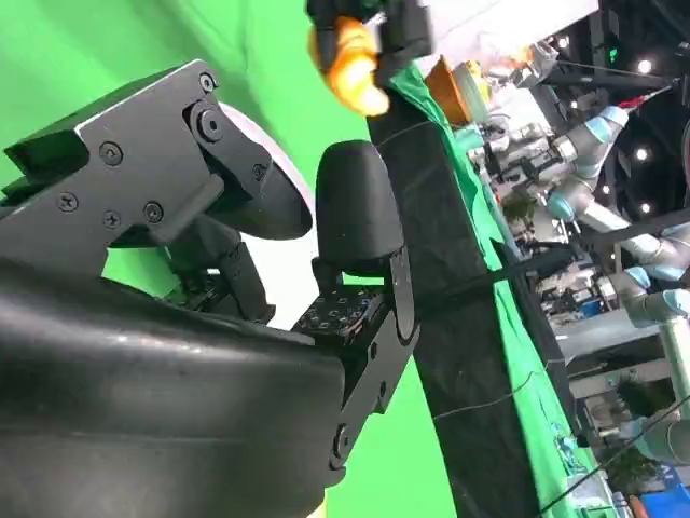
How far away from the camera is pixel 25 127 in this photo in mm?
200

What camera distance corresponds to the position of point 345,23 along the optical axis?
31.3 centimetres
